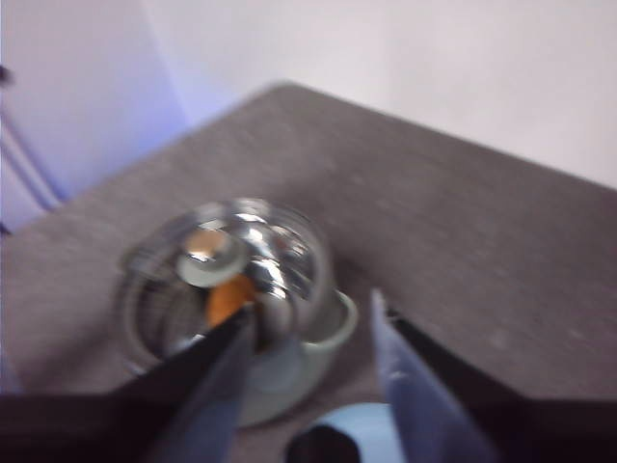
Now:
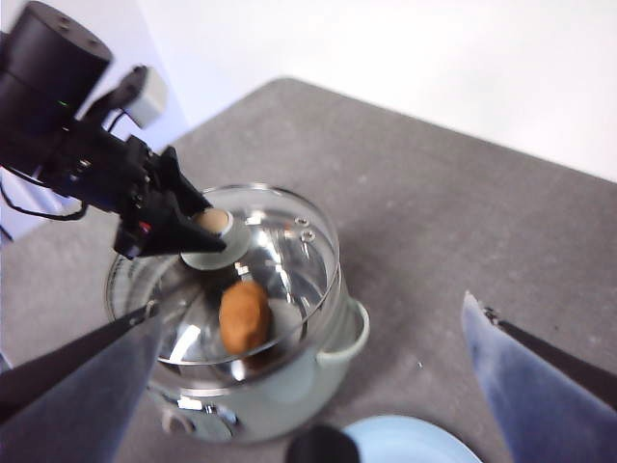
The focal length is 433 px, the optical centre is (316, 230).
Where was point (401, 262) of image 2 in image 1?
[391, 259]
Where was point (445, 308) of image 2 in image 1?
[433, 303]
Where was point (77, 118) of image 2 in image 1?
moved
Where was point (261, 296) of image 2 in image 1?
[250, 289]
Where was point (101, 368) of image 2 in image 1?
on the gripper
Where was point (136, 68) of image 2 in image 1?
moved
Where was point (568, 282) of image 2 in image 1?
[554, 279]
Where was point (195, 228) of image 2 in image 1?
moved
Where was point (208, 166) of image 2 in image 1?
[205, 165]
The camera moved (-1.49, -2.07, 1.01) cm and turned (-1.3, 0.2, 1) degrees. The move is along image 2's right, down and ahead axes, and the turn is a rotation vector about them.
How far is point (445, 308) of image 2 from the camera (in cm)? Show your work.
In image 1: (433, 303)
Lens distortion: small
Corrected for the turn = (433, 303) rotated by (1.3, -0.2, -1) degrees = (432, 291)
Disparity in y = 291 - 308 = -17 px
Pixels from centre = 291 - 230 = 61 px
Depth = (focal length * move down - pixels from centre * move ahead) / disparity = (433 * (-2.07) - 61 * 1.01) / (-17) = (-896.31 - 61.61) / (-17) = -957.92 / (-17) = 56.3 cm
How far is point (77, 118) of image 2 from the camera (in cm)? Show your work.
In image 1: it moved, so can't triangulate
Depth by eye ~ 33.9 cm
